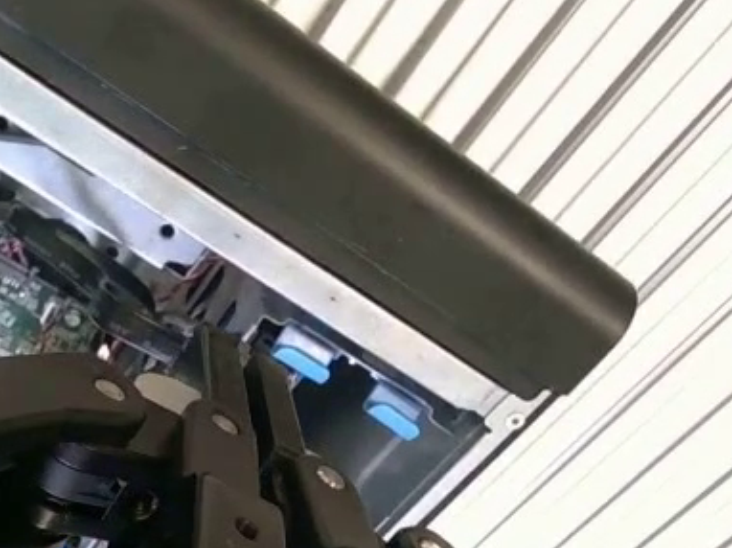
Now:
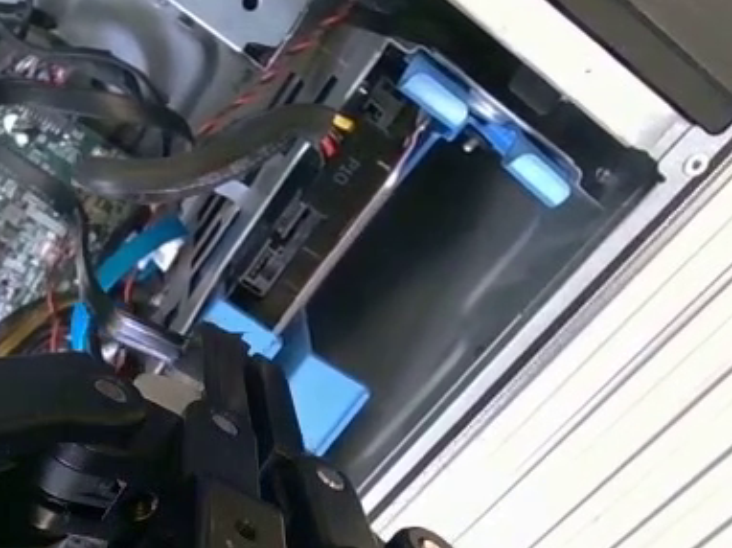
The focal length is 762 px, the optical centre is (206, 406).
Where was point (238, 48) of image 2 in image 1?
[159, 265]
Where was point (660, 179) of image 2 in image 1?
[487, 430]
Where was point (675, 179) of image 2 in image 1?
[500, 430]
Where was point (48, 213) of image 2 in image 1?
[11, 350]
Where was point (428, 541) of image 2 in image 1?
on the gripper
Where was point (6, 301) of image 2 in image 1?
out of view
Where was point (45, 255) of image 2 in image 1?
hidden
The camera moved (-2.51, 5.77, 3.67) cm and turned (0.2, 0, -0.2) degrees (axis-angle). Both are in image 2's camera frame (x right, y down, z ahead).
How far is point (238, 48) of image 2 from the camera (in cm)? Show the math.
Same point in image 1: (159, 265)
Lens distortion: small
Without the rotation = (159, 265) rotated by (-0.2, 0, 0.2) degrees = (160, 268)
Disparity in y = 268 − 48 = 220 px
Pixels from centre = 268 − 406 = -138 px
Depth = (focal length × move down − pixels from centre × move ahead) ÷ disparity = (762 × 5.77 − (-138) × 3.67) ÷ 220 = (4396.74 − (-506.46)) ÷ 220 = 4903.2 ÷ 220 = 22.3 cm
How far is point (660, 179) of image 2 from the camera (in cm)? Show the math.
Same point in image 1: (487, 430)
Lens distortion: small
Without the rotation = (487, 430) rotated by (-0.2, 0, 0.2) degrees = (487, 434)
Disparity in y = 434 − 179 = 255 px
Pixels from centre = 434 − 406 = 28 px
Depth = (focal length × move down − pixels from centre × move ahead) ÷ disparity = (762 × 5.77 − 28 × 3.67) ÷ 255 = (4396.74 − 102.76) ÷ 255 = 4293.98 ÷ 255 = 16.8 cm
